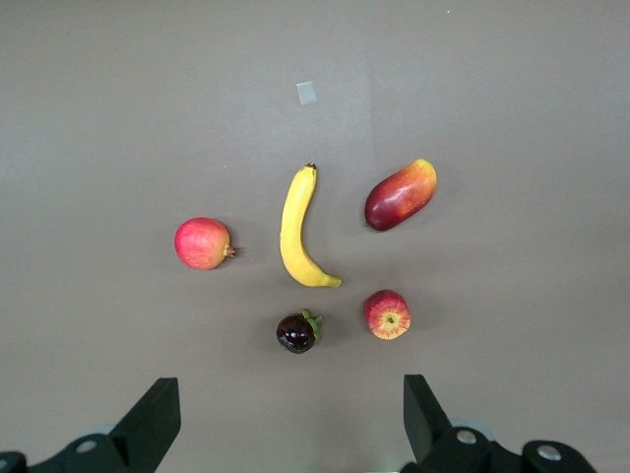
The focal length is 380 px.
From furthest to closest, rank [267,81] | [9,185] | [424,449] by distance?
[9,185] > [267,81] > [424,449]

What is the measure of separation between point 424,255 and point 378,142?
0.187 metres

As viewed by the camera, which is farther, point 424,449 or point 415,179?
point 415,179

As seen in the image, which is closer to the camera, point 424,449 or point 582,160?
point 424,449

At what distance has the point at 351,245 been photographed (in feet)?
1.951

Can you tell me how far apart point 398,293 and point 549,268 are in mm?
238

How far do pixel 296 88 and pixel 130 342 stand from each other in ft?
1.606

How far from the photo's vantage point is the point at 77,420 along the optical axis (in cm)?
66.1

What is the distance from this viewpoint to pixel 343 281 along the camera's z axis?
1.983 feet

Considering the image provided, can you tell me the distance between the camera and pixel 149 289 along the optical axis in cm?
61.6

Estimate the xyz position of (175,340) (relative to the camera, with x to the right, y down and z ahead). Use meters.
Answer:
(-0.236, 0.165, 0.630)

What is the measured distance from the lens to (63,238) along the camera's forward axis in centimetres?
60.6

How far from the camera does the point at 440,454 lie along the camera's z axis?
0.327 ft

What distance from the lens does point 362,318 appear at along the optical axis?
614mm

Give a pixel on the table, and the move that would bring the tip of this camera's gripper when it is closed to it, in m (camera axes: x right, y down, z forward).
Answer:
[290,414], offset (-0.036, 0.233, 0.482)

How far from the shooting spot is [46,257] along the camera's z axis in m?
0.612

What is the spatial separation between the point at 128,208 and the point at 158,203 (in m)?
0.050

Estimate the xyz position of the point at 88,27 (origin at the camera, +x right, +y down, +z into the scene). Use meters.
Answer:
(-0.335, -0.311, 0.551)
